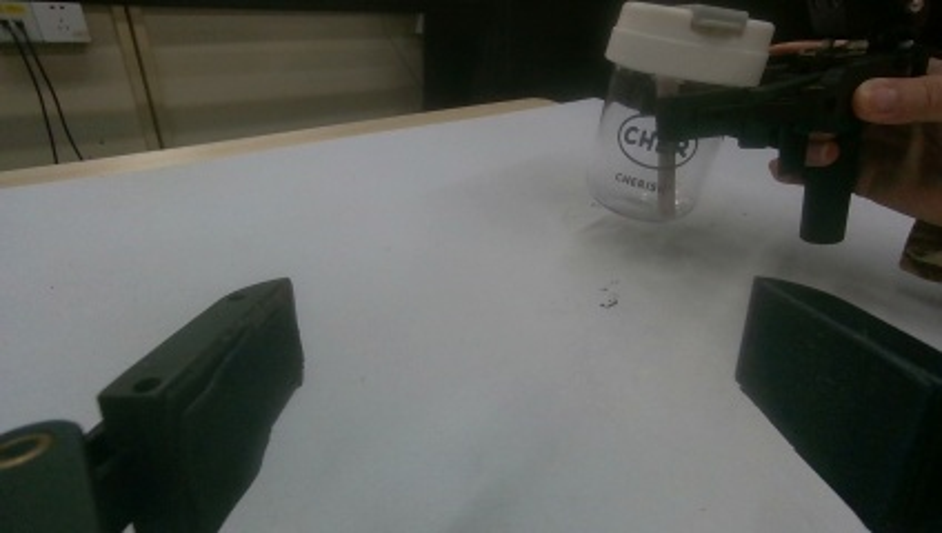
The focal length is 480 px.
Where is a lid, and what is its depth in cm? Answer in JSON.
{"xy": [698, 43], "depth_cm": 23.3}
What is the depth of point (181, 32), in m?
1.270
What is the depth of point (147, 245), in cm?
27.1
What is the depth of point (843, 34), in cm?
24.4
